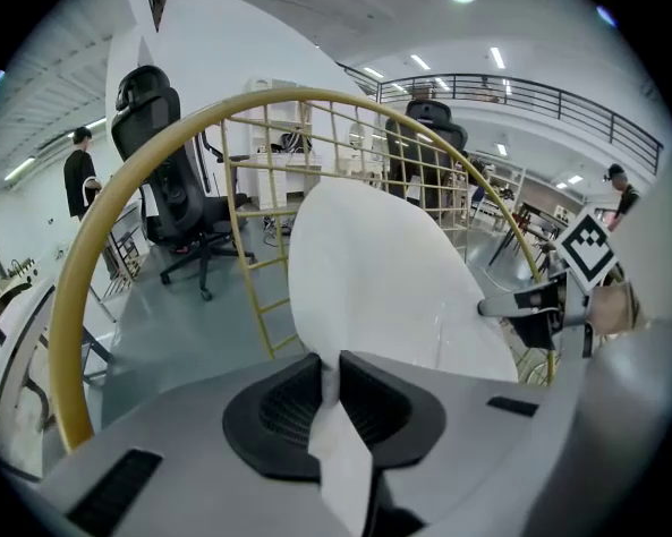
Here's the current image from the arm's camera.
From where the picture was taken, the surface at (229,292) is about 857 mm away.
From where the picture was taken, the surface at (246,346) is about 618 mm away.
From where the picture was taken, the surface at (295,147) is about 2029 mm away.
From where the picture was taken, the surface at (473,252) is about 1682 mm away.
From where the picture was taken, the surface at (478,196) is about 3082 mm away.
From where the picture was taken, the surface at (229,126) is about 1654 mm away.
